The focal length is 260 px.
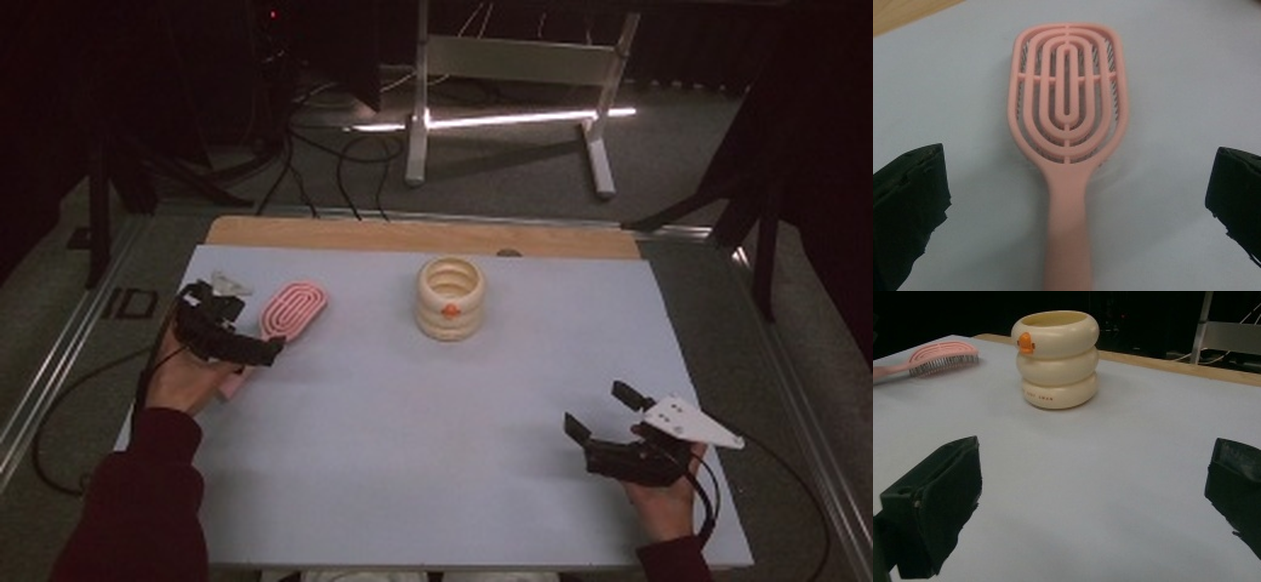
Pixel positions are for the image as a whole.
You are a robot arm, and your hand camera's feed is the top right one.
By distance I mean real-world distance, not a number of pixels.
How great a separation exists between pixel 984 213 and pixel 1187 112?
0.513 ft

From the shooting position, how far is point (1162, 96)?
19.6cm

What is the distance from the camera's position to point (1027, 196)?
6.69 inches

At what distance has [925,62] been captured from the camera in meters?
0.22

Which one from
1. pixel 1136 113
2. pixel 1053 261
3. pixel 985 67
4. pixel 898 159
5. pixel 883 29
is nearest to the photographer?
pixel 898 159

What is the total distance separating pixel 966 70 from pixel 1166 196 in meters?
0.18

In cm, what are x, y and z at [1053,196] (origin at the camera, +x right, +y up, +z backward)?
(-0.8, -2.9, -14.6)

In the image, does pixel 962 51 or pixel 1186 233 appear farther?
pixel 962 51

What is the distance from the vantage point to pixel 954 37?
0.23m

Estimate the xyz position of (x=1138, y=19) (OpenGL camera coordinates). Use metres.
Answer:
(0.061, 0.108, -0.227)

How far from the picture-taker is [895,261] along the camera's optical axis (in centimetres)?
6.2

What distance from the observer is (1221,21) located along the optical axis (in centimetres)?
22.3

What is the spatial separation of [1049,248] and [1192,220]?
89mm

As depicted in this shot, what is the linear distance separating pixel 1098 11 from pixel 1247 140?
0.512ft

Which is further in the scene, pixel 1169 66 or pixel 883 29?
pixel 883 29

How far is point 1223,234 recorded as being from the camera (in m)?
0.16

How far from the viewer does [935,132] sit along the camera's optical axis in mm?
190

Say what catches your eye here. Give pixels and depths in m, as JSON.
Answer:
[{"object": "pink vented hairbrush", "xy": [1068, 114], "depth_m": 0.162}]
